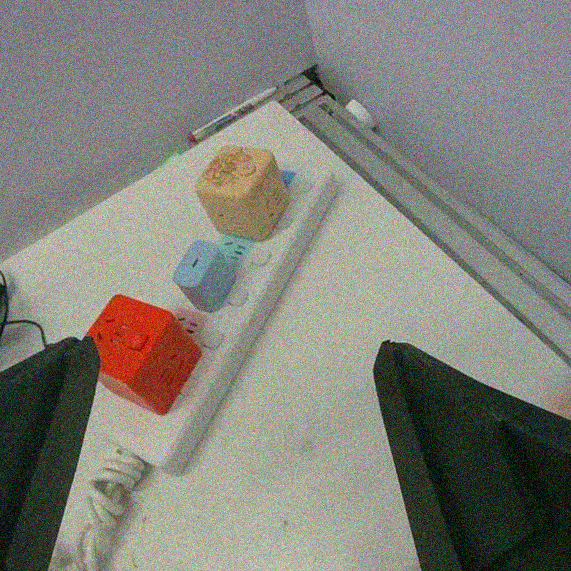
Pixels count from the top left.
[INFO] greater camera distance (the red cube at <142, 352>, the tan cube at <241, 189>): the tan cube
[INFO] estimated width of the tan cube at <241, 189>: 78 mm
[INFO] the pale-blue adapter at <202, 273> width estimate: 49 mm
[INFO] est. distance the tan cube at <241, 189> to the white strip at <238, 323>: 107 mm
